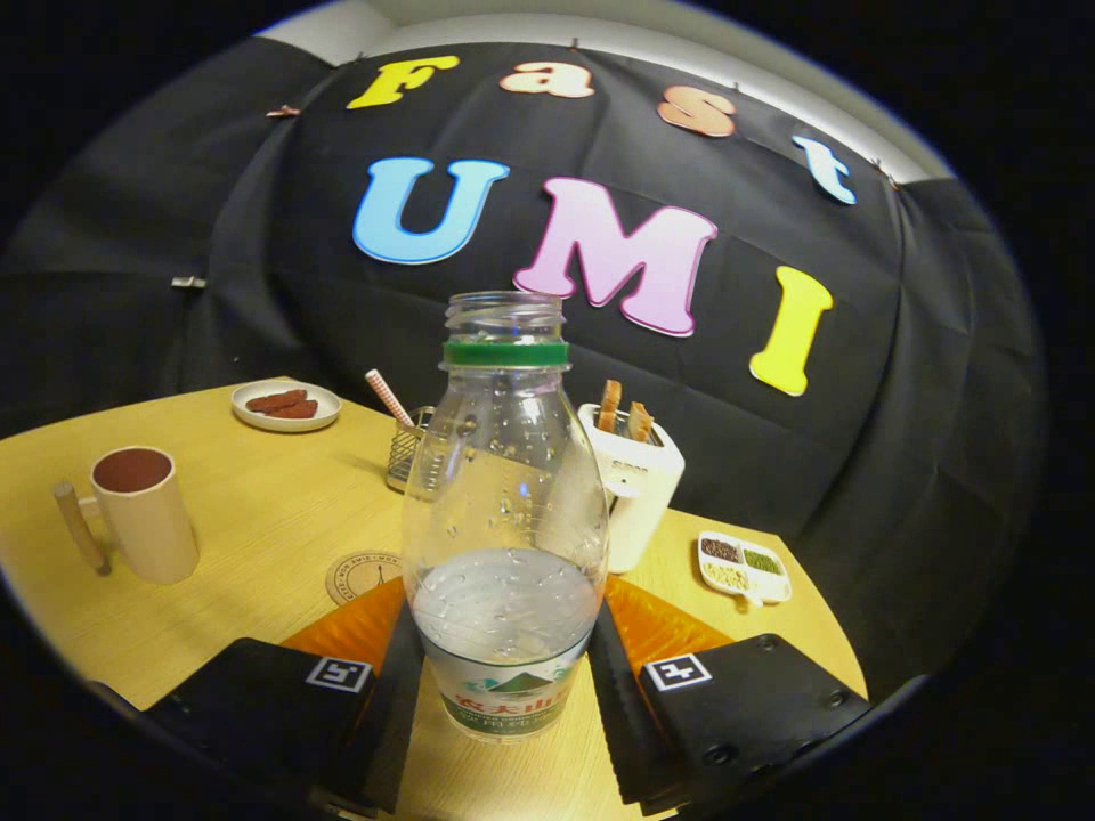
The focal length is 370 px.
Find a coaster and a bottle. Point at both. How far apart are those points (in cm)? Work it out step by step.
Coaster: at (367, 568), depth ≈ 30.5 cm
Bottle: at (504, 514), depth ≈ 8.9 cm
Difference across the image ≈ 18.3 cm
Depth difference = 30.5 − 8.9 = 21.6 cm
Straight-line distance = √(difference across the image² + depth difference²) = √(18.3² + 21.6²) = 28.3 cm
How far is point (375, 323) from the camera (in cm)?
70.8
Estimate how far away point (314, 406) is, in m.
0.637
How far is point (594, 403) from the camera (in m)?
0.669
